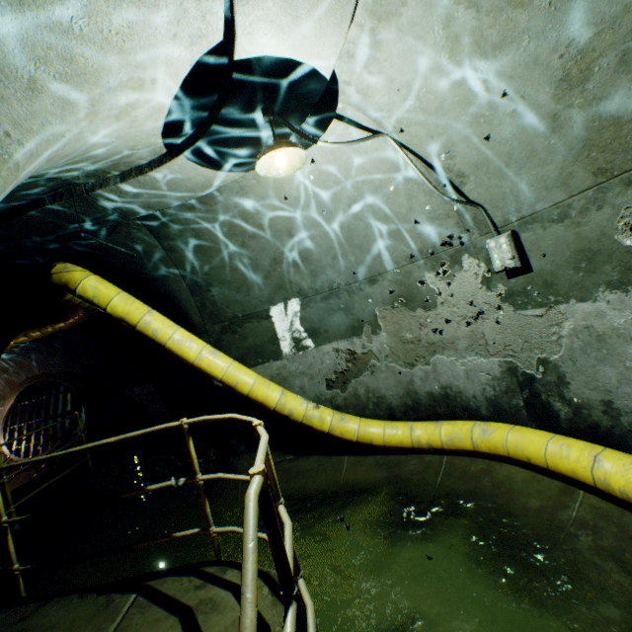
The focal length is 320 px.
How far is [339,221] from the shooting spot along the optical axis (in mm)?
4766

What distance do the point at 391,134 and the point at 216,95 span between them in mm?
1817

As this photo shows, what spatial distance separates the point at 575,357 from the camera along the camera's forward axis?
3268 millimetres

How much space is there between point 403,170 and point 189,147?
2401 millimetres

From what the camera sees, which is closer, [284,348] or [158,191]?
[158,191]

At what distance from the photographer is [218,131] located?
2992 mm

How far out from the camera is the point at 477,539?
3289mm

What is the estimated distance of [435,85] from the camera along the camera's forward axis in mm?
2795

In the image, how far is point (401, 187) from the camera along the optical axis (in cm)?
401

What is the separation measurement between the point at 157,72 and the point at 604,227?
3694mm

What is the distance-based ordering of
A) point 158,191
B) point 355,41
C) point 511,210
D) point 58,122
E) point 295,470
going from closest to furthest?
point 58,122 → point 355,41 → point 511,210 → point 158,191 → point 295,470

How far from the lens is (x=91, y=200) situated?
355cm

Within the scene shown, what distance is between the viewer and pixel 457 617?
2705 millimetres

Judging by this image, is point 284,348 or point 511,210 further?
point 284,348

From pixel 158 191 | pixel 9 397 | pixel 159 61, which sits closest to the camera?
pixel 159 61

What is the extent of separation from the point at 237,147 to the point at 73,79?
1.69 m

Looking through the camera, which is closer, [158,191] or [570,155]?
[570,155]

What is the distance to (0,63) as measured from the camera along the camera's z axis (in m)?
1.44

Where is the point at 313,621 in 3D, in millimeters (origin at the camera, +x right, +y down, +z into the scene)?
(-13, 1591, 1645)

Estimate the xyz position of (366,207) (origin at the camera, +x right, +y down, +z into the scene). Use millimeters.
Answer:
(718, -1526, 4461)

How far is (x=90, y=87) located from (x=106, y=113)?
282mm

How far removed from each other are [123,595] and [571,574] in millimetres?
3741

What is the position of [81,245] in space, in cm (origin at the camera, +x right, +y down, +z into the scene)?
(-350, -105, 471)
